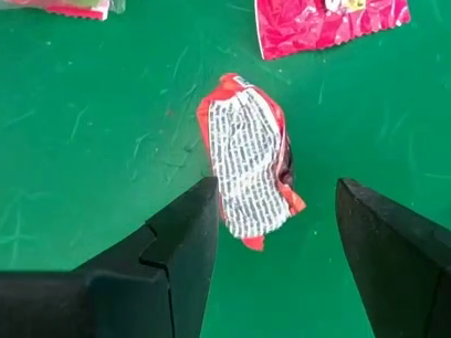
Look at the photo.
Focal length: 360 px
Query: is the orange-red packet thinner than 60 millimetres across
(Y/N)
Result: Y
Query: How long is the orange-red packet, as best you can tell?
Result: 68 millimetres
